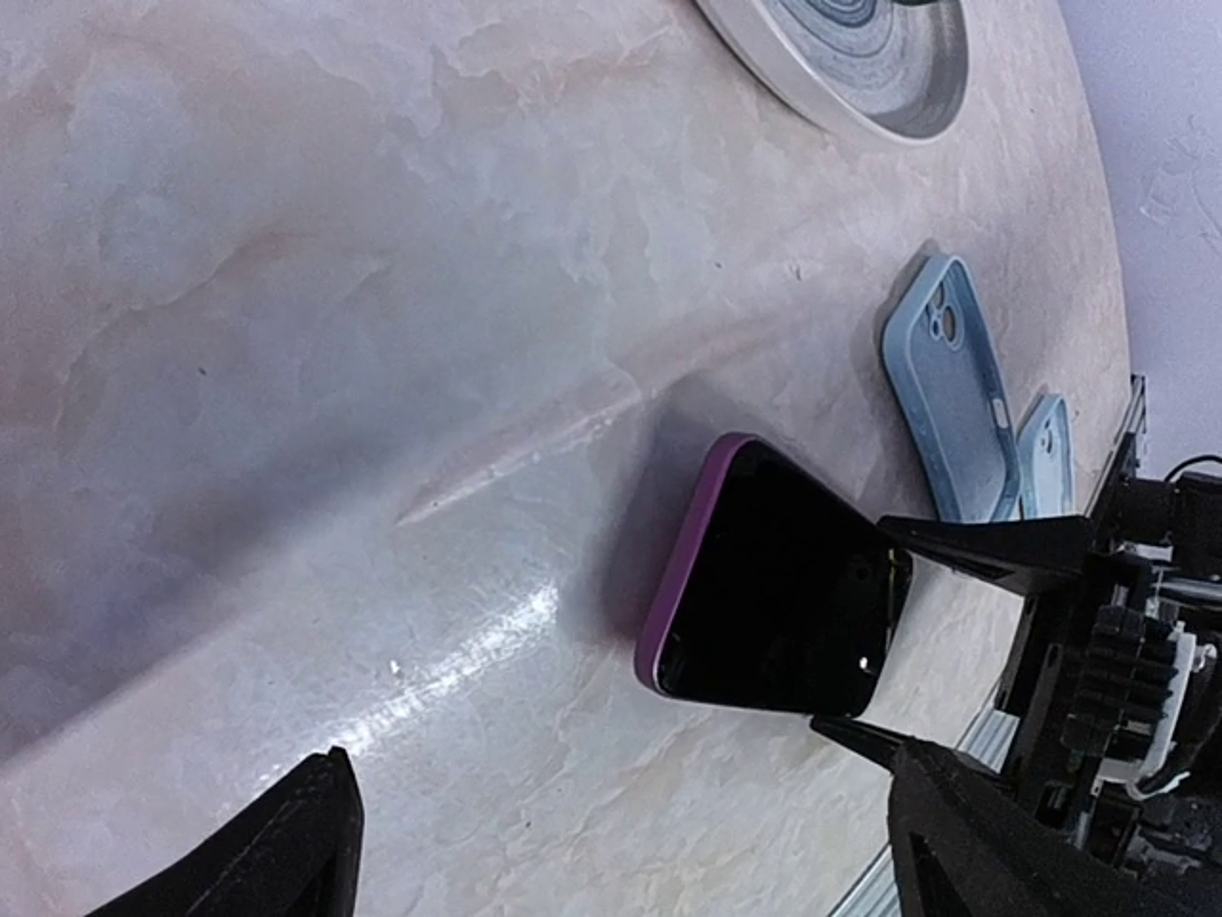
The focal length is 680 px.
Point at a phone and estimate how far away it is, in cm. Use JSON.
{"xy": [774, 616], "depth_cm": 18.9}
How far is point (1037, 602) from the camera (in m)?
0.220
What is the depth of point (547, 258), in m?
0.154
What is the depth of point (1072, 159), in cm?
41.5
